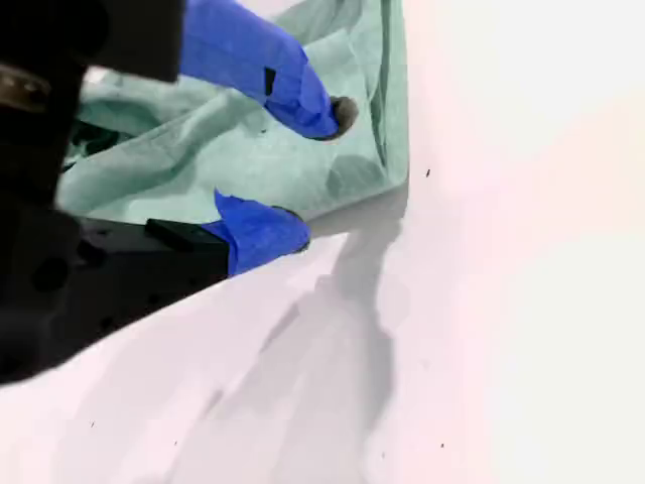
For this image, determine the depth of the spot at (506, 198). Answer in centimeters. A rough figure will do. 15 centimeters
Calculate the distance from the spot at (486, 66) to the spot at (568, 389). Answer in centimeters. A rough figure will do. 13 centimeters
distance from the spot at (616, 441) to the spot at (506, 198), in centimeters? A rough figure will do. 8 centimeters
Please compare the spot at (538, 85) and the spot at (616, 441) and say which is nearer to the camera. the spot at (616, 441)
